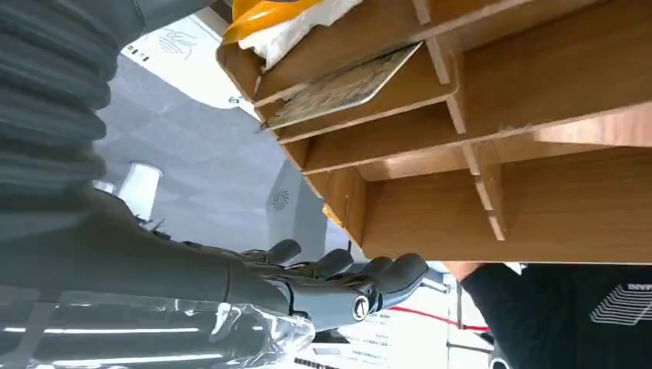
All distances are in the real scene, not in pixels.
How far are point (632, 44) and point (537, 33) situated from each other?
0.033 meters

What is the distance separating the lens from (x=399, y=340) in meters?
4.857

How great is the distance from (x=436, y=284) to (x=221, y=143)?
13.966 ft

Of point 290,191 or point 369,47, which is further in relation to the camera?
point 290,191

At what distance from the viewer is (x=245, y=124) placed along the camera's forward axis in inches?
76.78

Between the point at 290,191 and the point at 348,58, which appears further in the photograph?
the point at 290,191

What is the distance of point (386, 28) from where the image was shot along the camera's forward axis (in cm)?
13.0

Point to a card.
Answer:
[346,86]

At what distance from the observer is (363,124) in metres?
0.185

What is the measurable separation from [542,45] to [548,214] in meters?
0.088

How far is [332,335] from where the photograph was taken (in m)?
1.291

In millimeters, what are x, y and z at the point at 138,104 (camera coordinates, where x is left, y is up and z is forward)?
(1086, 474, 1910)

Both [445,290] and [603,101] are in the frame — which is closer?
[603,101]

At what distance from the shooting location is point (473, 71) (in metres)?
0.153

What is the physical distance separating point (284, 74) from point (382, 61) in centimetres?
5.6

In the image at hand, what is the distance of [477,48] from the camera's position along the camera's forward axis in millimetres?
157

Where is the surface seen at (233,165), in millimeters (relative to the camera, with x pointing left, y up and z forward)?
(703, 160, 2511)

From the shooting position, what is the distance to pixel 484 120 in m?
0.140
